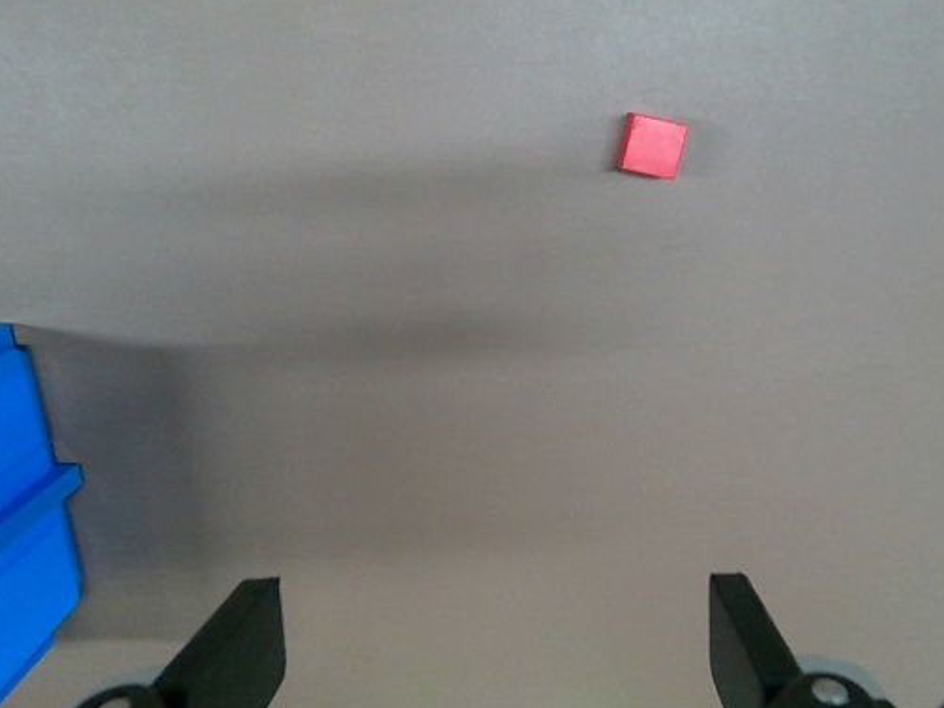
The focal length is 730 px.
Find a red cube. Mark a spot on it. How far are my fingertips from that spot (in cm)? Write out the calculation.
Where the fingertips would meet: at (497, 589), depth ≈ 16.4 cm
Red cube: at (650, 148), depth ≈ 45.5 cm
Ahead = object depth − fingertip depth = 45.5 − 16.4 = 29.1 cm
Right of the fingertips ≈ 7.7 cm
Down from the fingertips ≈ -17.0 cm
Distance = √(ahead² + right² + down²) = √(29.1² + 7.7² + (-17.0)²) = 34.6 cm
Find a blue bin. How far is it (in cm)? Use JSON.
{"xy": [10, 564], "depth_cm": 50.4}
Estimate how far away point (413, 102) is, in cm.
47.9
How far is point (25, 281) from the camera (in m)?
0.518
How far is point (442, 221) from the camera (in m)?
0.503
